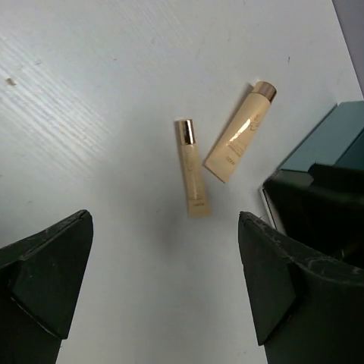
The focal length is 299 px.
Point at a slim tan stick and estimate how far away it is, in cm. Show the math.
Position in the image: (192, 171)
Edge pixels: (181, 120), (200, 216)
Span in pixels = √((200 − 181)² + (216 − 120)²) = 98 px
Real span ≈ 12.4 cm
Distance = focal length × real span ÷ span in pixels = 299 × 12.4 ÷ 98 = 37.8 cm
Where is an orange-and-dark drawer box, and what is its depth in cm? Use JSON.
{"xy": [363, 136], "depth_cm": 46.0}
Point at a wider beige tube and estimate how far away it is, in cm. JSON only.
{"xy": [242, 132], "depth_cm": 39.8}
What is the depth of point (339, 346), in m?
0.061
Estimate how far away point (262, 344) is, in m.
0.107
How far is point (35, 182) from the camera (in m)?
0.269
